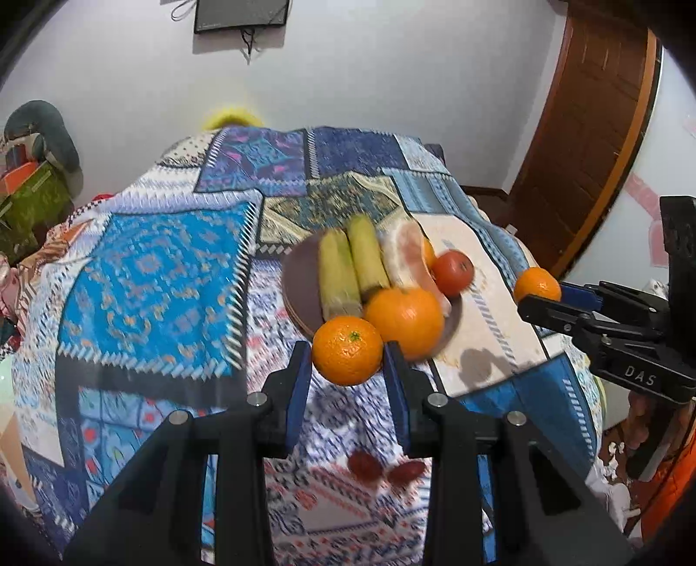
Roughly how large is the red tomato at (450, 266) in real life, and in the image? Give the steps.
Real span ~ 4.3 cm
Endpoints: (443, 254), (463, 290)
Span in pixels = sqrt((463 - 443)**2 + (290 - 254)**2) = 41 px
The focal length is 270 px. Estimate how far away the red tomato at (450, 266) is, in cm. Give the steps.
Distance = focal length * real span / span in pixels = 270 * 4.3 / 41 = 28.3 cm
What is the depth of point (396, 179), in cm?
48.4
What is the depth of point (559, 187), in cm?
141.1
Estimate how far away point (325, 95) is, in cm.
107.7
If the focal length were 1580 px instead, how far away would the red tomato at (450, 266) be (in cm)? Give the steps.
Distance = focal length * real span / span in pixels = 1580 * 4.3 / 41 = 165.7 cm
